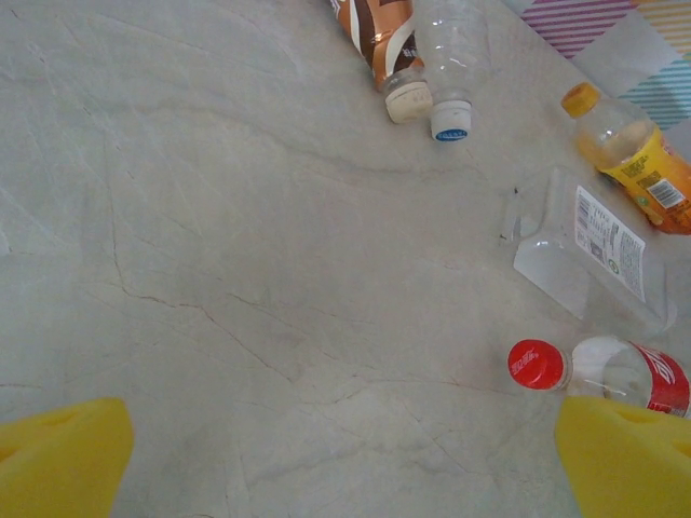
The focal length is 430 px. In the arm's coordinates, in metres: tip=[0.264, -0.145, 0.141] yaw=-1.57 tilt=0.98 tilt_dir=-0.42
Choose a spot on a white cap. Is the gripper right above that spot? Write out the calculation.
White cap: pixel (449, 113)
Where the gripper would land: (199, 433)
Error right in the image ≈ 0.148 m
Error up in the image ≈ 0.223 m
Image right, in the arm's axes = (cos(yaw), sin(yaw)) = (cos(-1.57), sin(-1.57)) = (0.001, -1.000)
Image up, in the arm's axes = (-sin(yaw), cos(yaw)) = (1.000, 0.001)
Move = error right · image right + error up · image up = 0.148 · (0.001, -1.000) + 0.223 · (1.000, 0.001) = (0.223, -0.148) m
Goal = tip + move = (0.264, -0.145) + (0.223, -0.148) = (0.487, -0.293) m
Distance to move = √(0.223² + (-0.148)²) = 0.268 m
Lined up (within 0.02 m)? 0.268 ≥ 0.02, so no
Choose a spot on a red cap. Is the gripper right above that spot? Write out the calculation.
Red cap: pixel (536, 362)
Where the gripper would land: (199, 433)
Error right in the image ≈ 0.183 m
Error up in the image ≈ 0.040 m
Image right, in the arm's axes = (cos(yaw), sin(yaw)) = (cos(-1.57), sin(-1.57)) = (0.001, -1.000)
Image up, in the arm's axes = (-sin(yaw), cos(yaw)) = (1.000, 0.001)
Move = error right · image right + error up · image up = 0.183 · (0.001, -1.000) + 0.040 · (1.000, 0.001) = (0.040, -0.183) m
Goal = tip + move = (0.264, -0.145) + (0.040, -0.183) = (0.304, -0.328) m
Distance to move = √(0.040² + (-0.183)²) = 0.187 m
Lined up (within 0.02 m)? 0.187 ≥ 0.02, so no
